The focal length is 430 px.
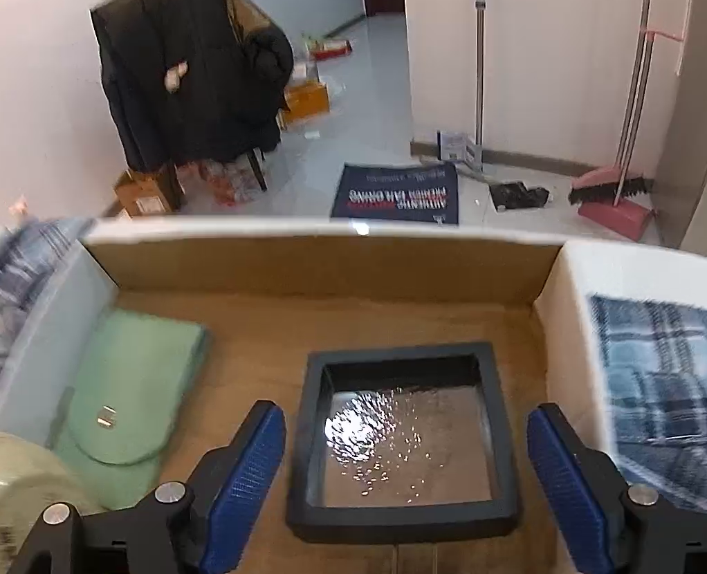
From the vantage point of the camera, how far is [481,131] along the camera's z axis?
1395 millimetres

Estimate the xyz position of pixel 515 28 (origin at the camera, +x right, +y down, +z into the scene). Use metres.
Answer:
(0.489, -0.833, 1.104)

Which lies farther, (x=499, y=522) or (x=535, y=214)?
(x=535, y=214)

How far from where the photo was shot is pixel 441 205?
1391mm

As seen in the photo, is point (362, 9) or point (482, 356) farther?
point (362, 9)

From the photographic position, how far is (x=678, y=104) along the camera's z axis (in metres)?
0.957

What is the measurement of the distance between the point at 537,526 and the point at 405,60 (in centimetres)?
282.7

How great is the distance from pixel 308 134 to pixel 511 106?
3.170 ft

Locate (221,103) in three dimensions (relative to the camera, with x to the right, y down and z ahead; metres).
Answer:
(-0.408, -0.549, 1.158)

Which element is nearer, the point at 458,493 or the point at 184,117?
the point at 458,493

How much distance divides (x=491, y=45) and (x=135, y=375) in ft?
4.627

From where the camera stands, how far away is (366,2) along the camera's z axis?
347.8cm

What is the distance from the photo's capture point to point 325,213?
146.9cm

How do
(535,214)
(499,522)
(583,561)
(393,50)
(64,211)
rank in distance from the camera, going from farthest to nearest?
(393,50) → (64,211) → (535,214) → (499,522) → (583,561)

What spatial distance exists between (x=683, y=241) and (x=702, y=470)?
1138mm

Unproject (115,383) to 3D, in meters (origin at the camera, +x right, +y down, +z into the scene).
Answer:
(-0.114, 0.044, 0.176)

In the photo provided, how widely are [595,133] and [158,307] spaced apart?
4.867 ft

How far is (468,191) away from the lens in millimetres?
1433

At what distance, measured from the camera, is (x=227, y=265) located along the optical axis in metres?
0.190

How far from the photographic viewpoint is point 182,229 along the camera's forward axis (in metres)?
0.185

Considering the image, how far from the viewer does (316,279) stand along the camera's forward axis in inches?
7.31

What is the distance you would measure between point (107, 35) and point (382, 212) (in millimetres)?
1108

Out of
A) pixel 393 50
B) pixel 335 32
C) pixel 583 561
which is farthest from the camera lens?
pixel 335 32
